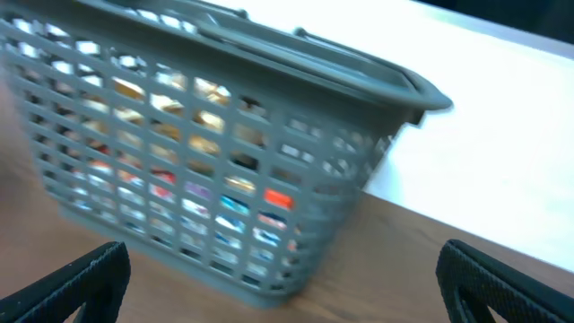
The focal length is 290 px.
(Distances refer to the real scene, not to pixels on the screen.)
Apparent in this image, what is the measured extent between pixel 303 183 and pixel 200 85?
107 mm

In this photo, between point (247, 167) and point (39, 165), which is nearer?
point (247, 167)

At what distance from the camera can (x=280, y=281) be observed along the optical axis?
293 millimetres

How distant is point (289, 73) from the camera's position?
0.175 metres

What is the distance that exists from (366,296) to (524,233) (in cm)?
42.9

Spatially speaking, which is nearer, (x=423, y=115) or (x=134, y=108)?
(x=423, y=115)

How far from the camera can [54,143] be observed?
0.932 feet

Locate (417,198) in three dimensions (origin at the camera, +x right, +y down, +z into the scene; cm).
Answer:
(28.6, 8.3, 62.4)

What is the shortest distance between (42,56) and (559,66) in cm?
69.6

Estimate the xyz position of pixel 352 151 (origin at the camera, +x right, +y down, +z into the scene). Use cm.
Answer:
(4.8, -0.6, 20.8)

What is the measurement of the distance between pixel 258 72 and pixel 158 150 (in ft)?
0.430

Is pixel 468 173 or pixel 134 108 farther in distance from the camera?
pixel 468 173

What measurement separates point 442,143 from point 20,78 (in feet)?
2.058

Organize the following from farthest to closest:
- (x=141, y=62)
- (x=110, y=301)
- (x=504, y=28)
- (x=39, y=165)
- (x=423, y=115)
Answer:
(x=504, y=28) → (x=39, y=165) → (x=141, y=62) → (x=423, y=115) → (x=110, y=301)

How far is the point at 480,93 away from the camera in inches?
20.36

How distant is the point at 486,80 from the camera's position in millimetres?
506

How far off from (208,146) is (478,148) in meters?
0.534

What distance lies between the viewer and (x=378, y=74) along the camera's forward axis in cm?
31.0

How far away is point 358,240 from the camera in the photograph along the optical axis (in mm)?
492

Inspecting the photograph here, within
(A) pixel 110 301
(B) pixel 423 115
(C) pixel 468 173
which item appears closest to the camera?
(A) pixel 110 301

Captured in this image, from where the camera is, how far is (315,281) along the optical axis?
39.0 cm

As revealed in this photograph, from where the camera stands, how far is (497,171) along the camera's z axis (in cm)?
55.8

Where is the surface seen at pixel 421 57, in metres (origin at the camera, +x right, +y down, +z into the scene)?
(0.244, -0.183, 0.517)
